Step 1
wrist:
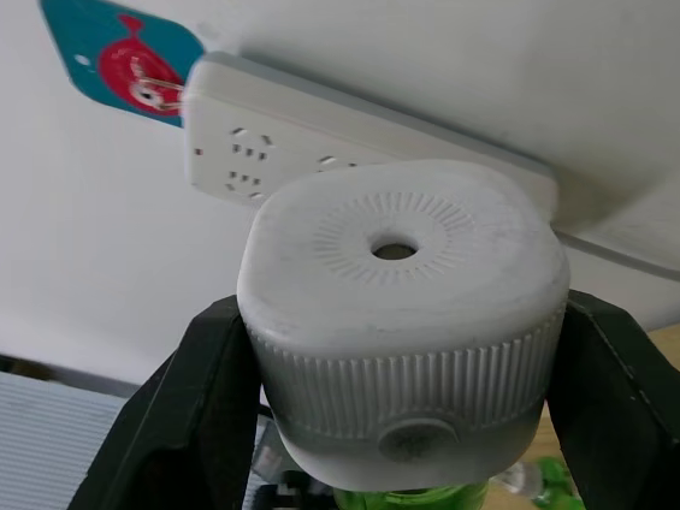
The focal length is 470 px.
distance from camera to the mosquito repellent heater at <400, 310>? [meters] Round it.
0.07 meters.
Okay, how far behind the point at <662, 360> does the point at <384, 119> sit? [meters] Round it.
0.14 meters.
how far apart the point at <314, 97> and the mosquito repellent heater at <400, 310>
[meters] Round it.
0.16 meters.
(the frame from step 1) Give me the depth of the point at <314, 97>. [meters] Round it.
0.20 meters.
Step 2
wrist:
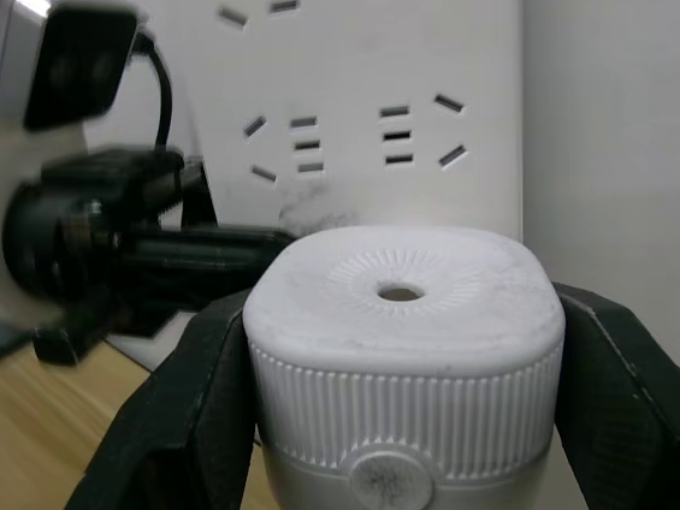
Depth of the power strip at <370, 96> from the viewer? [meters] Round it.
0.11 meters.
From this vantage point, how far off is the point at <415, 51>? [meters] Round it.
0.10 meters.
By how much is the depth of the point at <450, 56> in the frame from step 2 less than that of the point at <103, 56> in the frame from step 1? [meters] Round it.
0.13 meters.
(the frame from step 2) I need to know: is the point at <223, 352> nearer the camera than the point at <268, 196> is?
Yep.
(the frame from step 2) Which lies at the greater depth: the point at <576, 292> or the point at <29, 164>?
The point at <29, 164>.
